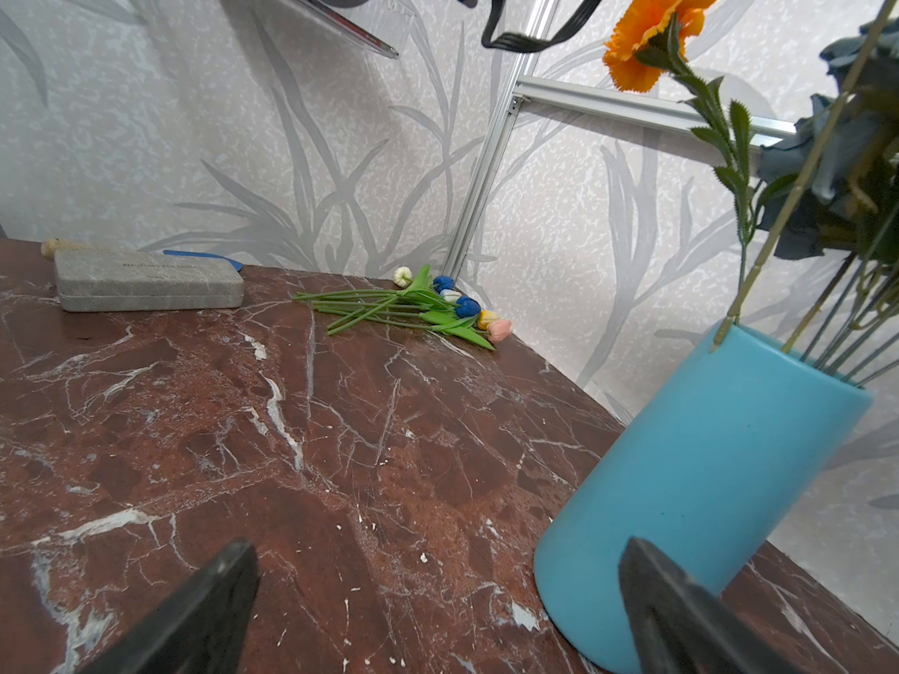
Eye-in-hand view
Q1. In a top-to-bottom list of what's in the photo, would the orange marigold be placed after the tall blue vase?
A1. no

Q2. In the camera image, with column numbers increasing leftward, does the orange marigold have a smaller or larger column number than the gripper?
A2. smaller

